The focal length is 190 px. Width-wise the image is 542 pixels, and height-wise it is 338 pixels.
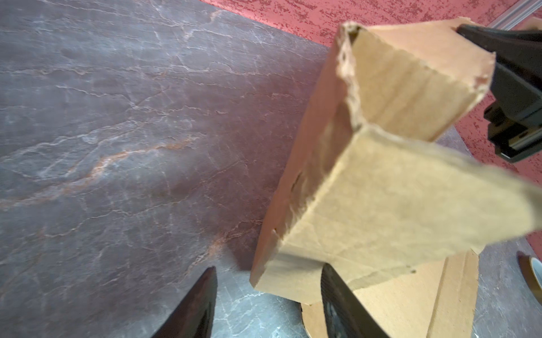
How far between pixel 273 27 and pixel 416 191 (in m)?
0.405

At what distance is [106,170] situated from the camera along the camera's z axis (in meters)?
0.159

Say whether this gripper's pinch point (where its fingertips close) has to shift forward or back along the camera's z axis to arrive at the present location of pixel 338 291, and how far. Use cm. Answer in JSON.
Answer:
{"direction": "back", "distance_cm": 2.0}

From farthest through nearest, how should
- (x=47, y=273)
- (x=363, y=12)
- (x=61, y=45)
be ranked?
(x=363, y=12) → (x=61, y=45) → (x=47, y=273)

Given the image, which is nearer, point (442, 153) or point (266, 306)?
point (442, 153)

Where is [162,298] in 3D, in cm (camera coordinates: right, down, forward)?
(-7.9, 9.1, 14.1)

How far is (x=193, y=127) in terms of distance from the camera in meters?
0.209

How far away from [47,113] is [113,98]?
1.87 inches

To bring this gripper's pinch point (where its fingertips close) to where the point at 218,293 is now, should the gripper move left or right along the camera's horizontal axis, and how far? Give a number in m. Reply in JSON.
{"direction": "left", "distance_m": 0.041}

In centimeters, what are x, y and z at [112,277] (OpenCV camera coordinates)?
(-11.1, 7.2, 13.5)

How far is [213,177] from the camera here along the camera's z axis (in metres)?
0.195

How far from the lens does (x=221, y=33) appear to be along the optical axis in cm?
29.4

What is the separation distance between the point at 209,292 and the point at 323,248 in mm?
53

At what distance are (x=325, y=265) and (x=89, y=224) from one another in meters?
0.168

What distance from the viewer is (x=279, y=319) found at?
0.167 meters

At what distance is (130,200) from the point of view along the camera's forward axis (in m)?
0.158

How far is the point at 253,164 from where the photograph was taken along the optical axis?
0.727 ft

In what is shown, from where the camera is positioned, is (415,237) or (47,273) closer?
(415,237)

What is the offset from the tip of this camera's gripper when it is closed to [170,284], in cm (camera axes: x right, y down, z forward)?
(-7.5, 3.3, 5.2)

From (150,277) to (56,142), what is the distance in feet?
0.414

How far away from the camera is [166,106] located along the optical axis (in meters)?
0.206

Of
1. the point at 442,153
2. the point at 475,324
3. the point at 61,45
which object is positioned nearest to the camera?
the point at 442,153

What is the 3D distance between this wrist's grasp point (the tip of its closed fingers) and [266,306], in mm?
96

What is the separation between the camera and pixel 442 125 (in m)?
0.064

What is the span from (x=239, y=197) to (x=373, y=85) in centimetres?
15.6

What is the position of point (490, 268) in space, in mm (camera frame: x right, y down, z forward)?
(399, 170, 342)

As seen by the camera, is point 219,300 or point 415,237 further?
point 219,300
